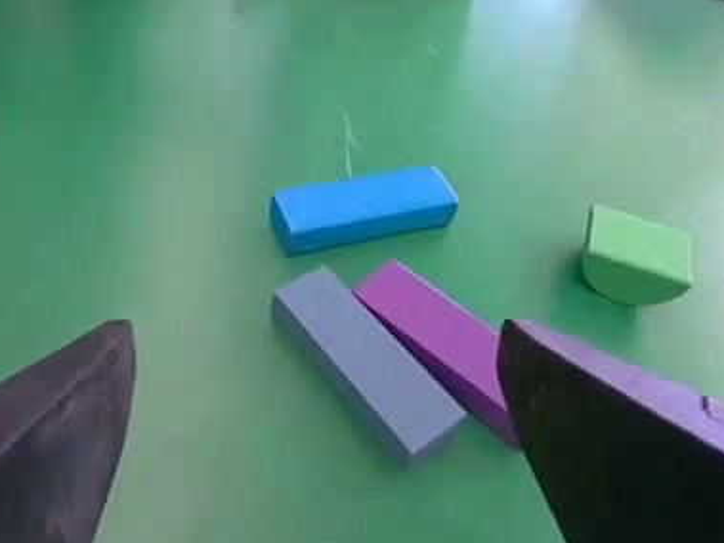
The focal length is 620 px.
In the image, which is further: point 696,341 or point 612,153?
point 612,153

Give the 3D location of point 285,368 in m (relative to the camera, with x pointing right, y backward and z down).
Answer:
(-0.027, -0.218, 0.034)

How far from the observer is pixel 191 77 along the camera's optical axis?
321 mm

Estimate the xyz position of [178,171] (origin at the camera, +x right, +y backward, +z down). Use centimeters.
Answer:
(-8.3, -27.2, -4.5)

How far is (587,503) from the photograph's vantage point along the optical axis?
0.296 feet

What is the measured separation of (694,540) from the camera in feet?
0.240

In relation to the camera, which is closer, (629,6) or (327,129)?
(327,129)

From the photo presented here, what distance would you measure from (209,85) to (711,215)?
0.830 ft

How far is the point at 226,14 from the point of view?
37.1 centimetres

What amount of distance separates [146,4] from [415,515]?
32.9 cm

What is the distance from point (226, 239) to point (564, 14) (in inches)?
12.16

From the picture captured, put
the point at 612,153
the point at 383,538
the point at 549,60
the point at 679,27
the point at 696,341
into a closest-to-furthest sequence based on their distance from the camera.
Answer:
1. the point at 383,538
2. the point at 696,341
3. the point at 612,153
4. the point at 549,60
5. the point at 679,27

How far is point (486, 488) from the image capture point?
204 mm

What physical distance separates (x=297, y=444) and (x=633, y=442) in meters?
0.135

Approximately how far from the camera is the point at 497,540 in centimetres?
19.4

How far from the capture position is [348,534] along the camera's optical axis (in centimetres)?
18.6

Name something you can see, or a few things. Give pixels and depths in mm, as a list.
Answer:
- mid-bench blocks (400, 320): 221 mm

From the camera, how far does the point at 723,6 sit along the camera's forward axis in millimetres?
476
